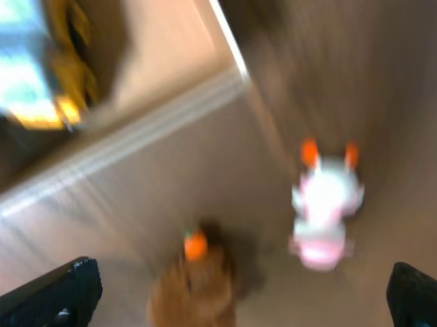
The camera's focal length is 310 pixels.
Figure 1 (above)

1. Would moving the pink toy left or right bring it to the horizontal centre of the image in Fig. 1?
Left.
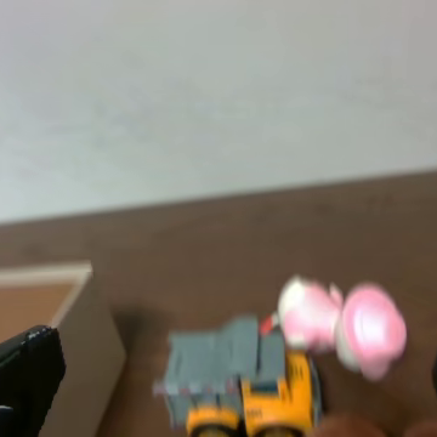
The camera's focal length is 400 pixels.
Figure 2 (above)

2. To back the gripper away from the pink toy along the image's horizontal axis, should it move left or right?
Left.
